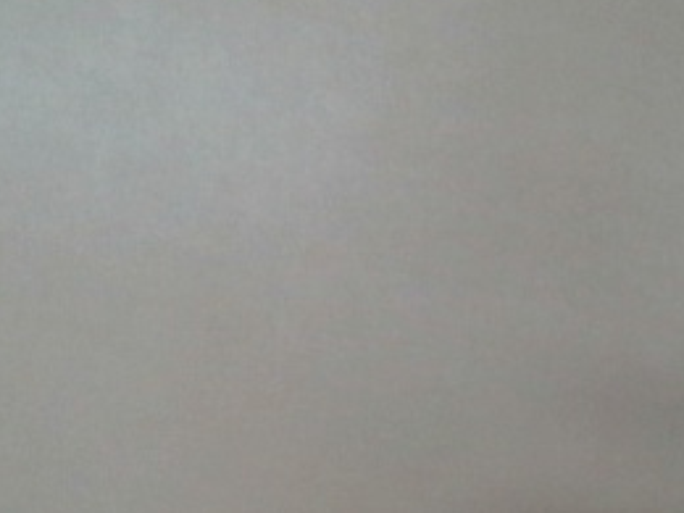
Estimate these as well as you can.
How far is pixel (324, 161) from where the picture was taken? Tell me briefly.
Close to 0.584 m.
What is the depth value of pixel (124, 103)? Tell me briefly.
Roughly 0.595 m.
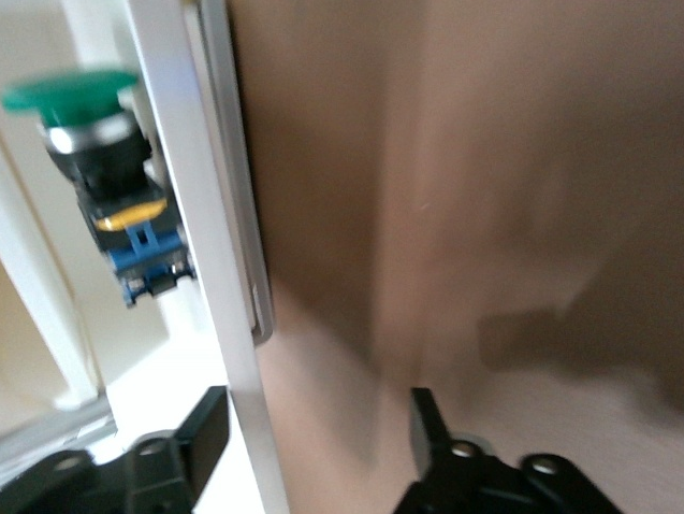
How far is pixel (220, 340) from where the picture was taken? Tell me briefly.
Close to 0.141 m.
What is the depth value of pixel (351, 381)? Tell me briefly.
Roughly 0.274 m.
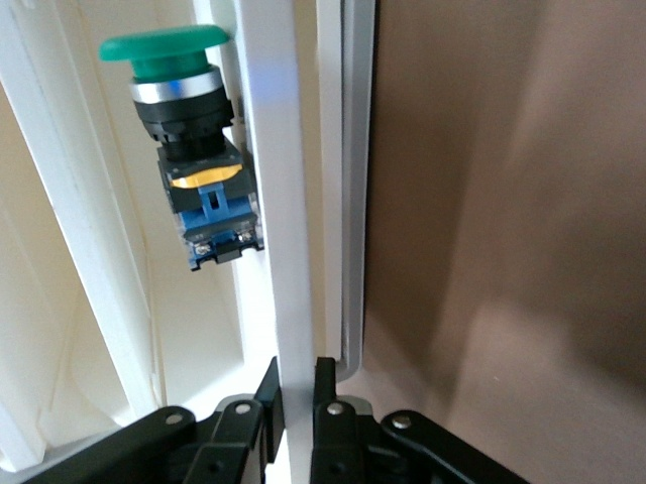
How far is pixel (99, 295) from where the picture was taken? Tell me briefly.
Close to 0.206 m.
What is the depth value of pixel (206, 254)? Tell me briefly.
Roughly 0.141 m.
